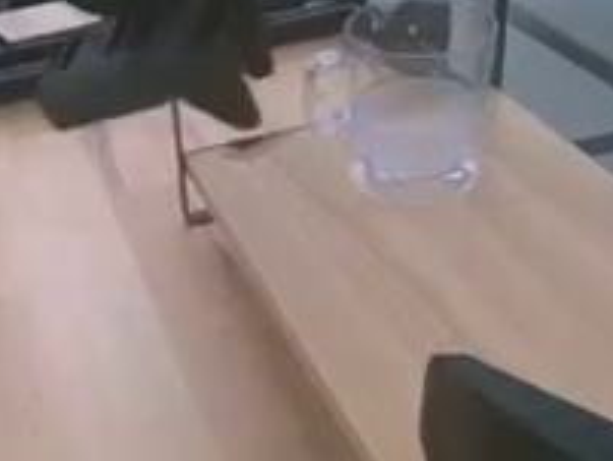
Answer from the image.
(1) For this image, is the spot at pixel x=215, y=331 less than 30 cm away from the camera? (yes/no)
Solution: No.
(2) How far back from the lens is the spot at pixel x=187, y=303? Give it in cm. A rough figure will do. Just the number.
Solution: 53
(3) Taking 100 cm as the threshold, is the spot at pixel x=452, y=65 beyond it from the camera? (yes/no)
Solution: No.
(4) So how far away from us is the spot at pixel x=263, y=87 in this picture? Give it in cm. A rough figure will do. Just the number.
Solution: 74
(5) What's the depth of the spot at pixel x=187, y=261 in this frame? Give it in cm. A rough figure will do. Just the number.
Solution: 56
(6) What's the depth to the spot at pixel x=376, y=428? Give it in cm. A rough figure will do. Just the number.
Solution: 40
